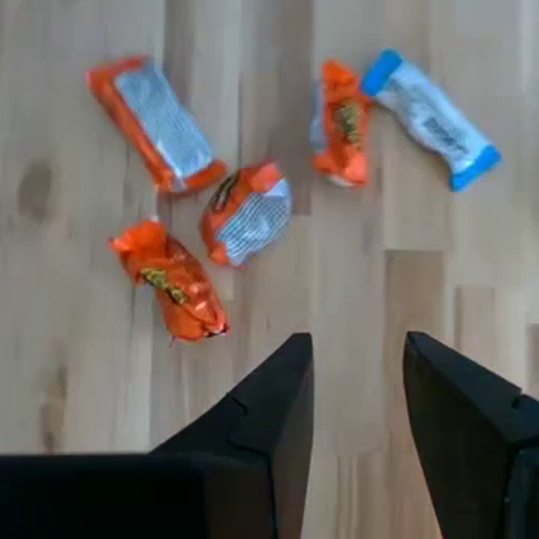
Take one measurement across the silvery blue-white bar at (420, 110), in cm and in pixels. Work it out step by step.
True size ≈ 9.4 cm
Edge pixels: (374, 59), (480, 175)
Size in the image = √((480 - 374)² + (175 - 59)²) = 157 px
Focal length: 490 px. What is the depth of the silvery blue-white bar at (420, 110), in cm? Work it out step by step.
Distance from the camera = focal length × true size / size in the image = 490 × 9.4 / 157 = 29.3 cm
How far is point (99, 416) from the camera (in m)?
0.262
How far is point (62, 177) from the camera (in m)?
0.267
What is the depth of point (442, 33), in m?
0.305
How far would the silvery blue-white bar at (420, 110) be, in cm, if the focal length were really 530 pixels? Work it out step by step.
Distance from the camera = focal length × true size / size in the image = 530 × 9.4 / 157 = 31.7 cm
